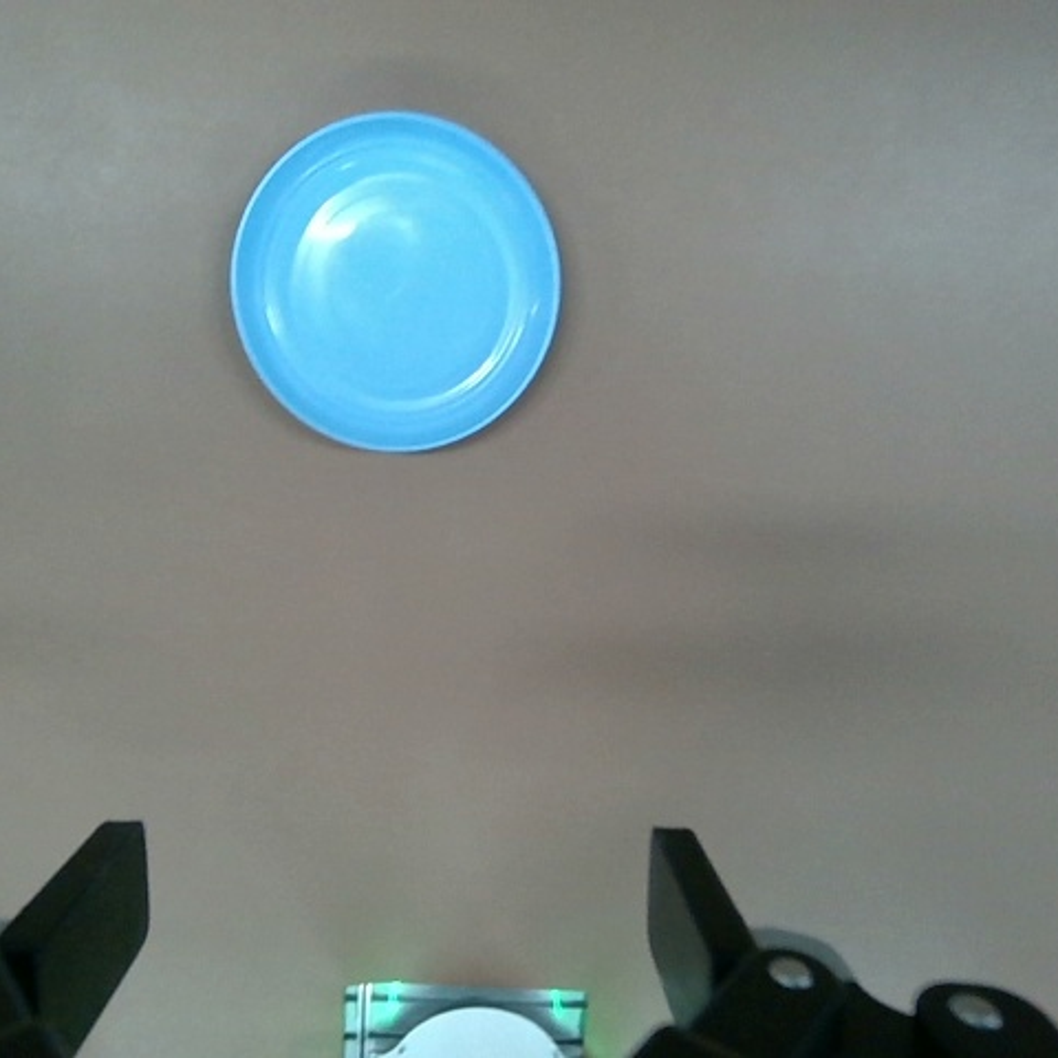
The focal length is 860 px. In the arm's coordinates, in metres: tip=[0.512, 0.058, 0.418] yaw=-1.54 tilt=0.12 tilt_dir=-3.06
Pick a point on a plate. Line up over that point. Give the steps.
Plate: pixel (395, 254)
Going straight down, the gripper lands at: (434, 473)
Error right in the image ≈ -0.021 m
Error up in the image ≈ 0.140 m
Image right, in the arm's axes = (cos(yaw), sin(yaw)) = (cos(-1.54), sin(-1.54)) = (0.031, -1.000)
Image up, in the arm's axes = (-sin(yaw), cos(yaw)) = (1.000, 0.031)
Move = error right · image right + error up · image up = -0.021 · (0.031, -1.000) + 0.140 · (1.000, 0.031) = (0.139, 0.025) m
Goal = tip + move = (0.512, 0.058) + (0.139, 0.025) = (0.651, 0.083) m
Distance to move = √(0.139² + 0.025²) = 0.141 m
Lined up already (within 0.02 m)? 0.141 ≥ 0.02, so no
